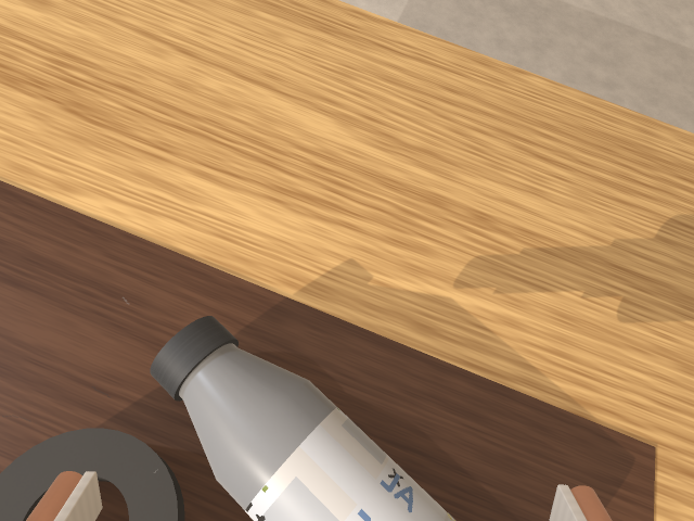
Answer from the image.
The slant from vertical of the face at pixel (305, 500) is 65°.
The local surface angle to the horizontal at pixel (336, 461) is 13°.
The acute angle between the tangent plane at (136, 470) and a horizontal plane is 0°.
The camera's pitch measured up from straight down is 31°.
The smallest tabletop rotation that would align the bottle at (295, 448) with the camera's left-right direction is 42°.
